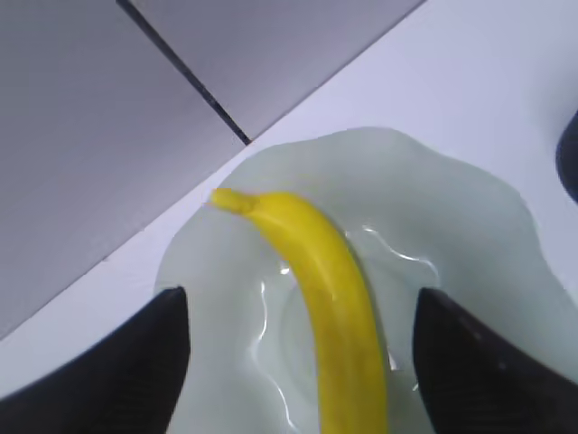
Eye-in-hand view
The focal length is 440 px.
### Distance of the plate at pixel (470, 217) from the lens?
227 mm.

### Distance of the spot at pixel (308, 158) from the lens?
244 mm.

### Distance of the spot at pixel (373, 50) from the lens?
315 mm.

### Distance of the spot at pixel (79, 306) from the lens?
327 mm.

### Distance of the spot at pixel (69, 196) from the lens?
265 mm.

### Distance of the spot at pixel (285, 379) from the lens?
269 mm.

